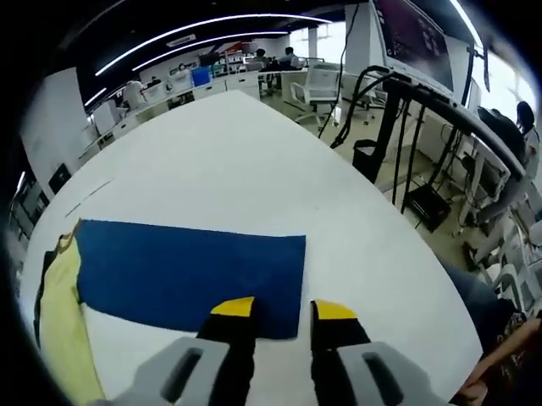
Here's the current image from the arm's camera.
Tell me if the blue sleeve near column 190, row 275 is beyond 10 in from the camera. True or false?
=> False.
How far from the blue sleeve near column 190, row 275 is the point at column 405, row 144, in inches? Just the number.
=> 112.6
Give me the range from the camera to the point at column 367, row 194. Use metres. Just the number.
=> 0.203
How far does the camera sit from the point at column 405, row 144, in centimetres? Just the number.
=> 196.6
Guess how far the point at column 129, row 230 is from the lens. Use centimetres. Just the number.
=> 18.8
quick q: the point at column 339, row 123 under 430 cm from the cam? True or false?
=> True.
